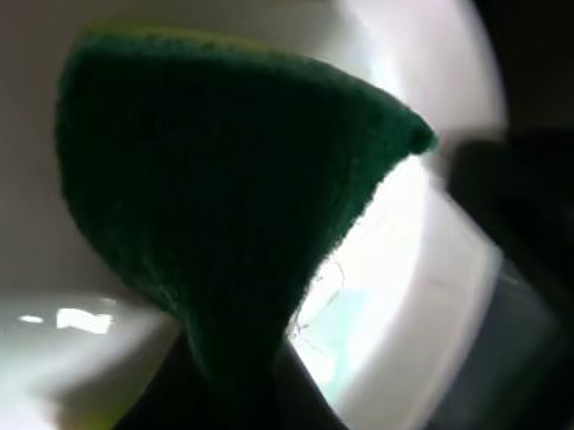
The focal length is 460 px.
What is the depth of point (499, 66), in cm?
12.9
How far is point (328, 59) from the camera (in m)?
0.103
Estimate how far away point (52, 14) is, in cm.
7.7
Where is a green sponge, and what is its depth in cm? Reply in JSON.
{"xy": [232, 147], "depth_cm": 7.4}
